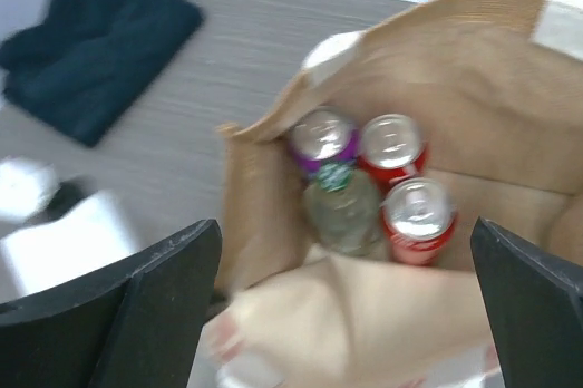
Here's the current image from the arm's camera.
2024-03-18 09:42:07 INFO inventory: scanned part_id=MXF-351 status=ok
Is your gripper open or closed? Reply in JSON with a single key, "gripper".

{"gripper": "open"}

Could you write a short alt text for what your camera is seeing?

A robot gripper reaches over a brown paper bag holding drink cans and a bottle.

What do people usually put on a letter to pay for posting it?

A postage stamp

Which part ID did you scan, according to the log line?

MXF-351

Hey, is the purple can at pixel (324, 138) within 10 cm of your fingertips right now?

no

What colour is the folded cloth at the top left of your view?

Dark teal

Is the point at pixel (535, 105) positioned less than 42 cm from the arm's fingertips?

yes

